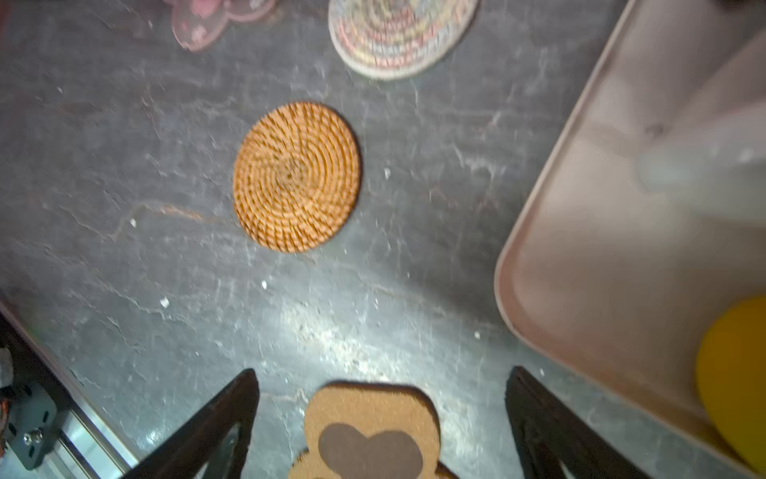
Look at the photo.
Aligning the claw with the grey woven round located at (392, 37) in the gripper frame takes 1.3 cm right and 11.6 cm up.
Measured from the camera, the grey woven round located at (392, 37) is 18.6 cm away.
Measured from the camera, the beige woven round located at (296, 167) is 20.0 cm away.
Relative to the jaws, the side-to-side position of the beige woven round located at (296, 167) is 5.8 cm left.
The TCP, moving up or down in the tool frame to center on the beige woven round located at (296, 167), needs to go 3.8 cm up.
